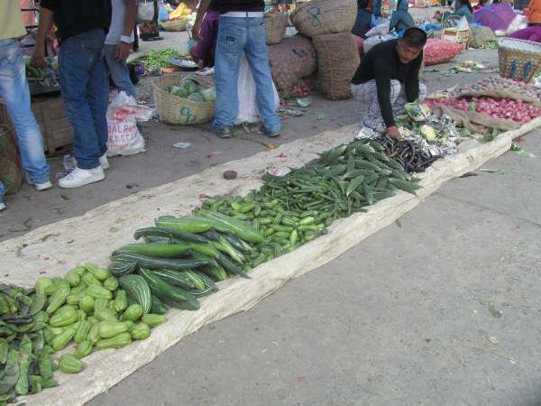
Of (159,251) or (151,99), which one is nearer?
(159,251)

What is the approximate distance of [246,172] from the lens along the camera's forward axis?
462cm

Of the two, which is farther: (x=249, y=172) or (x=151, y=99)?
(x=151, y=99)

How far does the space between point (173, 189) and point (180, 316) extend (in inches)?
71.2

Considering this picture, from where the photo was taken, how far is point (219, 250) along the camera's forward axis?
2.95 m

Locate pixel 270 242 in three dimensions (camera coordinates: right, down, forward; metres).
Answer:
(0.00, 0.27, 3.24)

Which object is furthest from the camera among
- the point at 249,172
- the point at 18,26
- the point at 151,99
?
the point at 151,99

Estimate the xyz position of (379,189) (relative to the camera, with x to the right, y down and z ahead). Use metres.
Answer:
(0.93, -0.11, 4.00)

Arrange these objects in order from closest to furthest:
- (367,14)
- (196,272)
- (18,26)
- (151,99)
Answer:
(196,272) < (18,26) < (151,99) < (367,14)

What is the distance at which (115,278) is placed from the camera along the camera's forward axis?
2.72 m

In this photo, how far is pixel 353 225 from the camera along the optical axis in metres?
3.57

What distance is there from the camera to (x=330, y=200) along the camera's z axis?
3730mm

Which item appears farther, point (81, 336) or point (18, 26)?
point (18, 26)

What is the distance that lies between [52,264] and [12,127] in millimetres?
2176

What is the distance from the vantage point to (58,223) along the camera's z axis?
11.7ft

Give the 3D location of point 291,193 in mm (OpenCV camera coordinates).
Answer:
(172, -77, 3795)

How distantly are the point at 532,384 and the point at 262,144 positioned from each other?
3.81 m

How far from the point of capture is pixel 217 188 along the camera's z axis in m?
4.28

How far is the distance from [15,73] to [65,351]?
2.56 m

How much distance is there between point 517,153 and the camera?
18.3 feet

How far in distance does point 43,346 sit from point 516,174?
4.71 m

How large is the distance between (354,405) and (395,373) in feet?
1.04

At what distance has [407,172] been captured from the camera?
4.39 meters
